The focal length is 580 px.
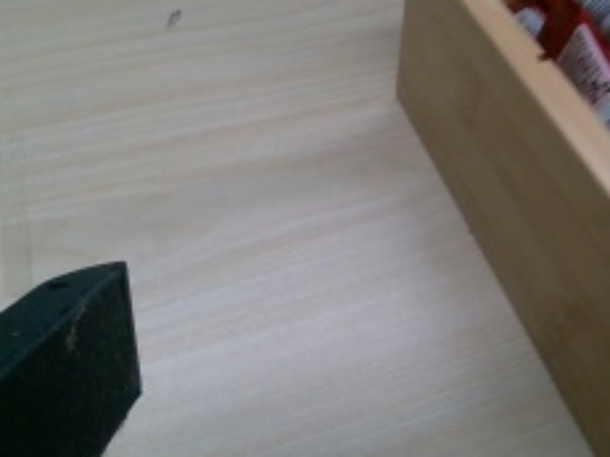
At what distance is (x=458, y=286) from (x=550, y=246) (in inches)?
1.77

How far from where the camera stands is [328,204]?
0.230 metres

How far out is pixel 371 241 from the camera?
21.7cm

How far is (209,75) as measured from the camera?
28.4 cm

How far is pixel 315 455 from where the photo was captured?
0.557 ft

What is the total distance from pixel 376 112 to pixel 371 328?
0.363ft

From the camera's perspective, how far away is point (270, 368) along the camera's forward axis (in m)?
0.188

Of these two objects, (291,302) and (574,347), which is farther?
(291,302)

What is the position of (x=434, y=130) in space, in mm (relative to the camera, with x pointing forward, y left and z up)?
(232, -53, 40)

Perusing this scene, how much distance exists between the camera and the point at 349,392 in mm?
181

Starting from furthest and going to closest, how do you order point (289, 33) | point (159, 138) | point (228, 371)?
point (289, 33) > point (159, 138) > point (228, 371)

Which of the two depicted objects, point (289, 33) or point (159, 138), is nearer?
point (159, 138)

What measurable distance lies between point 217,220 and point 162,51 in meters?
0.116

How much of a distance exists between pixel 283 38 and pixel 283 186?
102 millimetres

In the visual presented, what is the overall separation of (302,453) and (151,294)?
7.9 centimetres

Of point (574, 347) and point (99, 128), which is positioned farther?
point (99, 128)

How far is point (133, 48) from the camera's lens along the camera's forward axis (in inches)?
11.81

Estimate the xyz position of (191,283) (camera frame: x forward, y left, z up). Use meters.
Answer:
(0.211, 0.040, -0.020)

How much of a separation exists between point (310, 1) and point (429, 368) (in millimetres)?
221

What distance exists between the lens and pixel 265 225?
22.5cm

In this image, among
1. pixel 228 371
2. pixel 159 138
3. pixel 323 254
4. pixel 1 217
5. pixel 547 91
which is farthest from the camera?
pixel 159 138

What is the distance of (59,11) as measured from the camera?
12.73 inches

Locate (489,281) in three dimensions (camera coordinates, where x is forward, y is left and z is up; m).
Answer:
(0.203, -0.067, -0.019)
